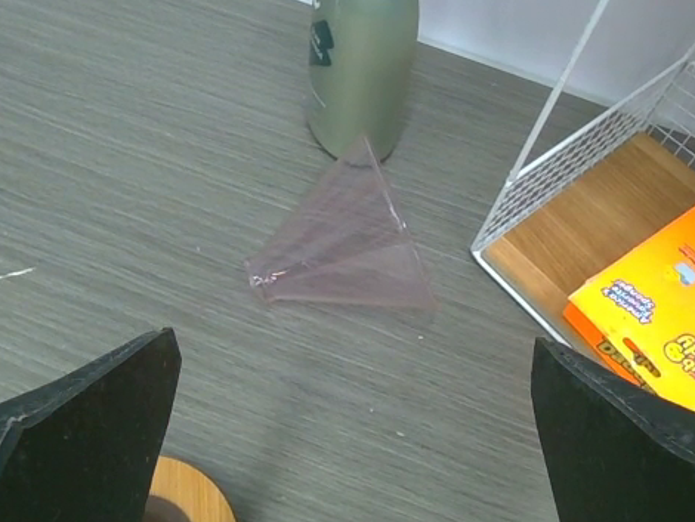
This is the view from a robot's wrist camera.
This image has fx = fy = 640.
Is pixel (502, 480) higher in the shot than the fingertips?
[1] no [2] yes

[1] no

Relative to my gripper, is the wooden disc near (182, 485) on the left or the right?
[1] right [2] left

[2] left

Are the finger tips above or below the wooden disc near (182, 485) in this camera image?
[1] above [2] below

[1] above

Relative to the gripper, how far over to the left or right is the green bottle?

0.4cm to the right.

